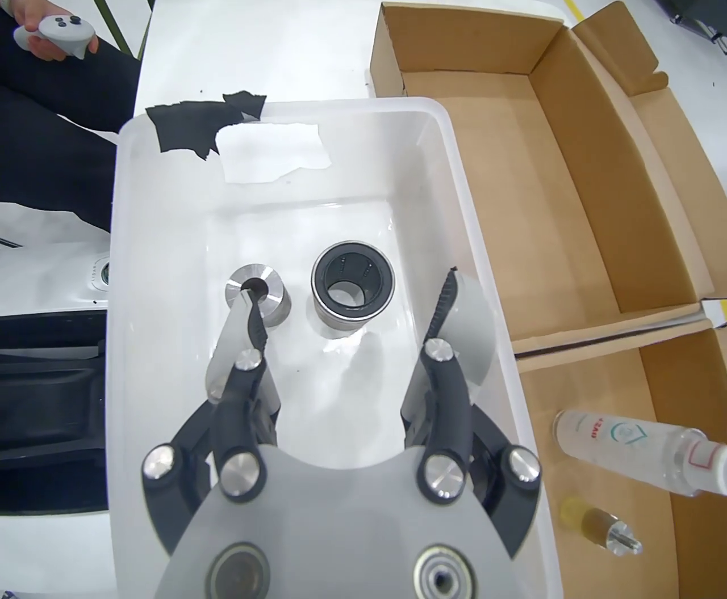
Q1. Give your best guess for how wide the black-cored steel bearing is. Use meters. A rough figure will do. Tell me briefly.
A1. Looks like 0.05 metres.

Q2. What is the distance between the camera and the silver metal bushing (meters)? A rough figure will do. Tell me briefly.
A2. Maybe 0.18 metres.

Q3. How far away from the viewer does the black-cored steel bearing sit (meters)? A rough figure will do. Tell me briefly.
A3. I'd say 0.17 metres.

